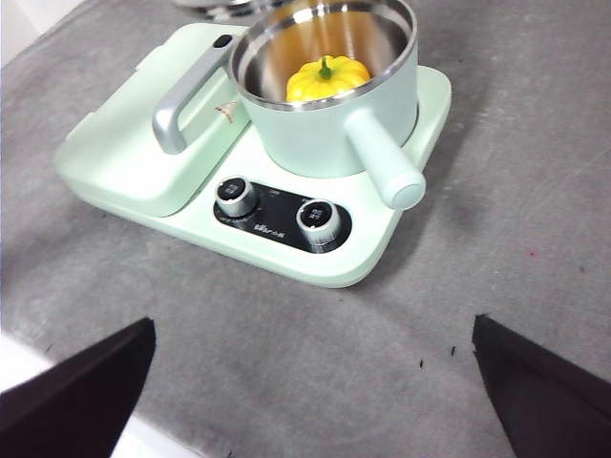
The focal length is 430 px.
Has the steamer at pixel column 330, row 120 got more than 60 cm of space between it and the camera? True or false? false
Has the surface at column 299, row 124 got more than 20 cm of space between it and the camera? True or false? true
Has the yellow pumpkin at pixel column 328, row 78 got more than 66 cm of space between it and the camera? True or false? false
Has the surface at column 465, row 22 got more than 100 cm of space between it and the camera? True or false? false
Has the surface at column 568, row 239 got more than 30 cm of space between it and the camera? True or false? true
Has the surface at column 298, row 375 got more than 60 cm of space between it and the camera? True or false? false
